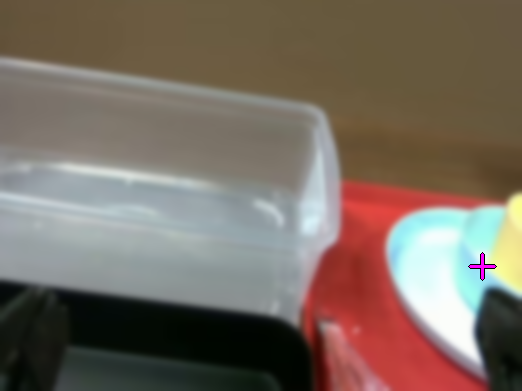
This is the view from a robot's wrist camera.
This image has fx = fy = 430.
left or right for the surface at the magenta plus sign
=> right
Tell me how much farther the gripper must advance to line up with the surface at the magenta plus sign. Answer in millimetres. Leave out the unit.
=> 166
